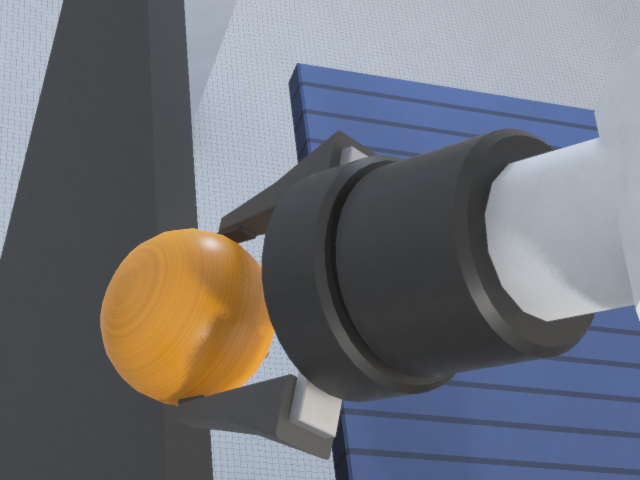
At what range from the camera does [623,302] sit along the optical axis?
0.427 metres

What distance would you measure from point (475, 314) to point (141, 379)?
16.8cm

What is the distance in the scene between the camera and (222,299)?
0.545 metres

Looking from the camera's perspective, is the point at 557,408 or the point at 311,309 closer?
the point at 311,309

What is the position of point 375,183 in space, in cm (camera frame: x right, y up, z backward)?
(1.8, 1.9, -47.3)

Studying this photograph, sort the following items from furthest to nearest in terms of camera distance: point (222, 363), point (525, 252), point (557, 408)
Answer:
point (557, 408), point (222, 363), point (525, 252)

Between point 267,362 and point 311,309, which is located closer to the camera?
point 311,309

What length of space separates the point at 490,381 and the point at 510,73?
4.935ft

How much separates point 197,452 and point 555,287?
0.226 m

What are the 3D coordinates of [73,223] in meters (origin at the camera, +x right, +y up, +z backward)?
(-0.160, 0.011, -0.938)

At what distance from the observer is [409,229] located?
447mm

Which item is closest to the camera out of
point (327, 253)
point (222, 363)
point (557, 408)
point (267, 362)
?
point (327, 253)

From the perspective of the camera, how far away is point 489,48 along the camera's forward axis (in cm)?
251.7

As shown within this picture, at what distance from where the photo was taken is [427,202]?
44.5 cm

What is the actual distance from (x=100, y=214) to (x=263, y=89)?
4.780 feet

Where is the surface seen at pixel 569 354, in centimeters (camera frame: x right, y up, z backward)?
(18.9, -8.7, -109.5)

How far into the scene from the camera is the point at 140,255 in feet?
1.839

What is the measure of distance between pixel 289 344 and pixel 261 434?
45mm

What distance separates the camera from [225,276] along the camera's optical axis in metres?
0.549

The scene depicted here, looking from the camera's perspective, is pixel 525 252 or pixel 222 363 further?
pixel 222 363

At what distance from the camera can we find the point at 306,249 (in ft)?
1.554

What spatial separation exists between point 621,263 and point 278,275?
123 millimetres

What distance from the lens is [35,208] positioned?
1.154m
